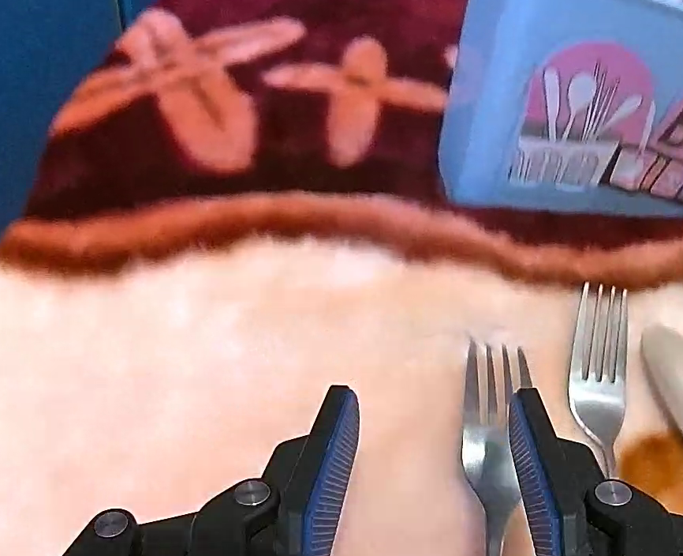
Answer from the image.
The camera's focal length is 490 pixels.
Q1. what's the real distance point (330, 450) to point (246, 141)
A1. ~16 centimetres

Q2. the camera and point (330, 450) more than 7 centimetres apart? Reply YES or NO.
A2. YES

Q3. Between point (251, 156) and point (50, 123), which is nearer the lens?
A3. point (251, 156)

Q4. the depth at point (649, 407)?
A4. ~14 centimetres

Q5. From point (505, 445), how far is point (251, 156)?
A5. ~16 centimetres

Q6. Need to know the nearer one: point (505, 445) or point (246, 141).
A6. point (505, 445)

